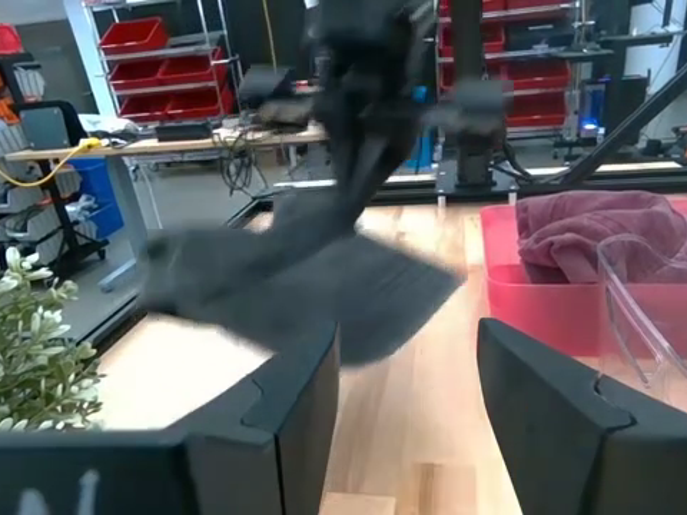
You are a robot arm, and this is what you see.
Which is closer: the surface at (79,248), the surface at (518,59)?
The surface at (79,248)
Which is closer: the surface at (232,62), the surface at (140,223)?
The surface at (140,223)
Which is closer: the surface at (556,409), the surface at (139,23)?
The surface at (556,409)
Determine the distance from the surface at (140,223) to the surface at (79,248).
0.36 m
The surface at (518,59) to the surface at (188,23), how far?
2.48 m
